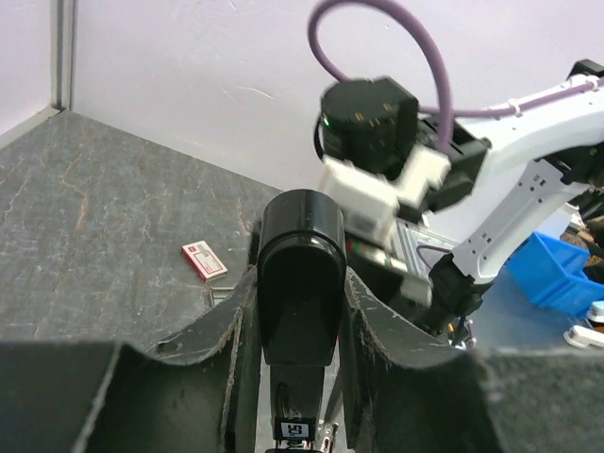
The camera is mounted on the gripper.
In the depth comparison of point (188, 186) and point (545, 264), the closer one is point (188, 186).
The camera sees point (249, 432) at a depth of 7.7 centimeters.
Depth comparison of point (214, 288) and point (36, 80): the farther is point (36, 80).
